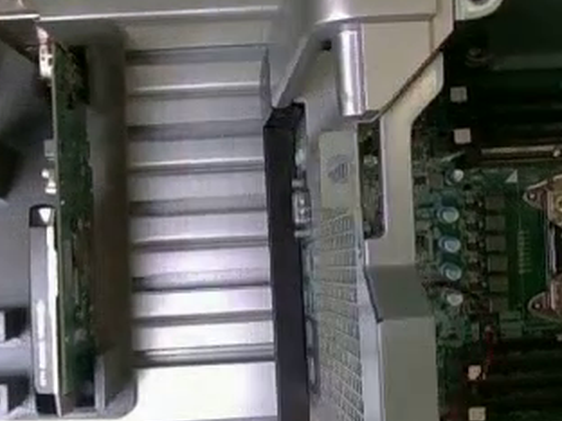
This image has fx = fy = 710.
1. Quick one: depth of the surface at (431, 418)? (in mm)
211 mm
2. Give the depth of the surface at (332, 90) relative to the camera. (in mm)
264 mm
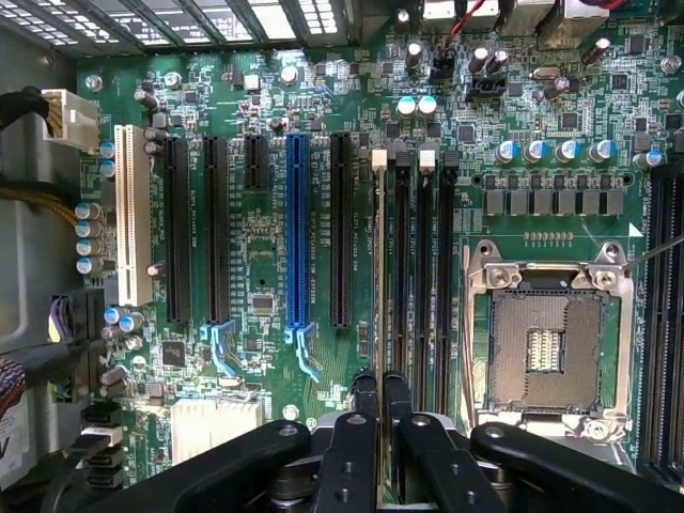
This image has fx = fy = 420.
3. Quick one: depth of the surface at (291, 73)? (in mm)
200 mm
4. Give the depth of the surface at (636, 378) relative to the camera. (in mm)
194 mm
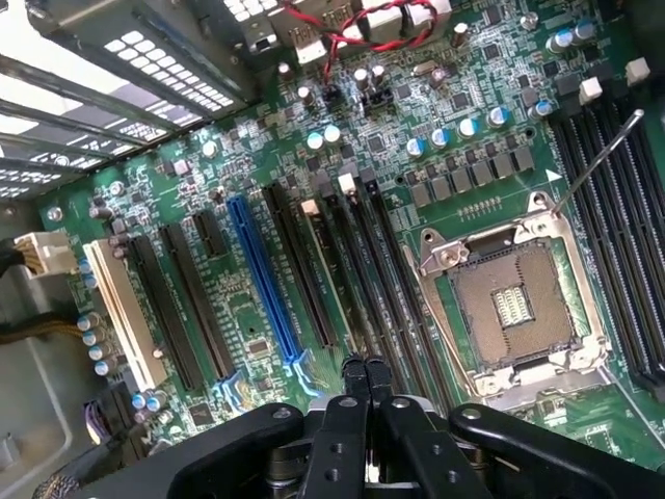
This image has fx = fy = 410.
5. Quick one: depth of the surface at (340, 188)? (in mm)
212 mm
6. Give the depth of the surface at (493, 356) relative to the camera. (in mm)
211 mm
